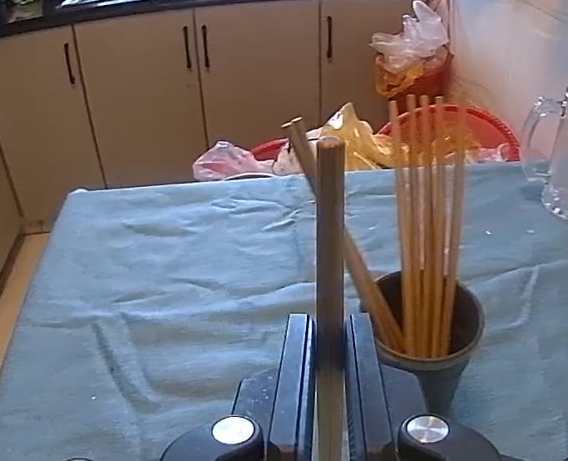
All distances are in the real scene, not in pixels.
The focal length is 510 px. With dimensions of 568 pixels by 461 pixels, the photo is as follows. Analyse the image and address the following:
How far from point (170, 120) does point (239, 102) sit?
22.5 cm

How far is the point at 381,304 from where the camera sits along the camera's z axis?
326 millimetres

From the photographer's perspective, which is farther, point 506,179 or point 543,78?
point 543,78

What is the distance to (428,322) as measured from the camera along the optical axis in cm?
33.9

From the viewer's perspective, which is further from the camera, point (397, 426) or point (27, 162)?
point (27, 162)

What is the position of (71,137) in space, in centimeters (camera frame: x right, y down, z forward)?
(-69.9, -29.3, 155.3)

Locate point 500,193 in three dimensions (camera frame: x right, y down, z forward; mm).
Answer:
(271, -45, 601)

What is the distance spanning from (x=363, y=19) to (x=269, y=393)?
150.6 cm

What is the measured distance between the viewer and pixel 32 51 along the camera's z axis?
136.4cm

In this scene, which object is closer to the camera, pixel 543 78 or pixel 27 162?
pixel 543 78

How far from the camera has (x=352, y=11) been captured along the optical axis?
1.407 m

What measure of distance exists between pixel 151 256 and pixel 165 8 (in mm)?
1078

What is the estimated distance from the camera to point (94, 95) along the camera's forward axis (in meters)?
1.482

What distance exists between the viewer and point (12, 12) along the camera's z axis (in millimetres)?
1443

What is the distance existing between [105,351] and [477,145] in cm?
85.2

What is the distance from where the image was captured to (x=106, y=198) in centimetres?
61.8

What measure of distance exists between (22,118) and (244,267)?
1.336 metres

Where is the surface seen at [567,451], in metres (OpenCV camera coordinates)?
(0.211, 0.174, 0.320)

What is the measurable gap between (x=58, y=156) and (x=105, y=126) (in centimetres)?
20.8

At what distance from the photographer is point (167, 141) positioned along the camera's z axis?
160.6 centimetres

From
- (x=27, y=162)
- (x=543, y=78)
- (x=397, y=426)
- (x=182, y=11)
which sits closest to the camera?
(x=397, y=426)

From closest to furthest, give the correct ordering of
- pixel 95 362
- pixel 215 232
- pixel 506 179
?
pixel 95 362
pixel 215 232
pixel 506 179

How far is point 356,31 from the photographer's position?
144.7cm
